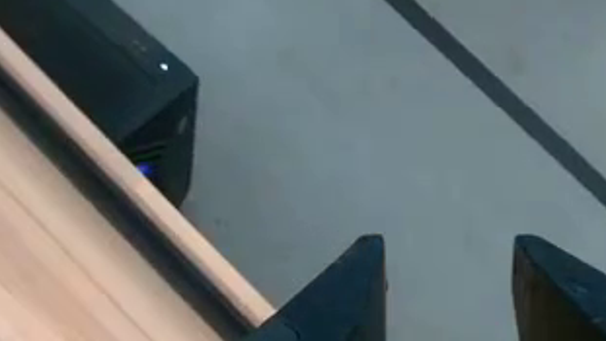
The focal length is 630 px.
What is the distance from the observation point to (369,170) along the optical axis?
149.6 centimetres

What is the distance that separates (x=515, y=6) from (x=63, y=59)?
1326mm

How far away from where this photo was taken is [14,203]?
0.493 meters

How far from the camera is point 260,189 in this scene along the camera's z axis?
56.29 inches

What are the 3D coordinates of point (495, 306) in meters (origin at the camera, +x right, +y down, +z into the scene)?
(0.444, 0.314, 1.420)

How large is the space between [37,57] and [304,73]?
0.741 meters

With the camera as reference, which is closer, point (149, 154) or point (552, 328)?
point (552, 328)

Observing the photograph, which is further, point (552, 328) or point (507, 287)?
point (507, 287)

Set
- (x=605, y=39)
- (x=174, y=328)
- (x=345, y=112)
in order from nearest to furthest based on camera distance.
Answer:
(x=174, y=328) < (x=345, y=112) < (x=605, y=39)

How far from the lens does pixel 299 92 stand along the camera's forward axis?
1.543 metres

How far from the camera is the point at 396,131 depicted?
61.02 inches

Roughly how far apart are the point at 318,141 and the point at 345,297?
4.671 ft

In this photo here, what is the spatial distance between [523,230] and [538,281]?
1.510 metres

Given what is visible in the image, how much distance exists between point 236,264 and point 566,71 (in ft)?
3.536

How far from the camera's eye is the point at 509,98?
5.437ft

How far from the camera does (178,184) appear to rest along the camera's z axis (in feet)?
4.024

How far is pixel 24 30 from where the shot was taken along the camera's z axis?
37.08 inches

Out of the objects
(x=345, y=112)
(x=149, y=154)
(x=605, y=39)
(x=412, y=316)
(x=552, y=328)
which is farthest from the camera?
(x=605, y=39)

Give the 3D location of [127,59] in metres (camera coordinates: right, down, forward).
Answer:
(-0.246, -0.160, 0.950)

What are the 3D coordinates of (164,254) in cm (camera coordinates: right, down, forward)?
(-9.9, 6.1, 48.8)

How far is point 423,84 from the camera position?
162.1 centimetres

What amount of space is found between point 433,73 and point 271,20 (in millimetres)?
437
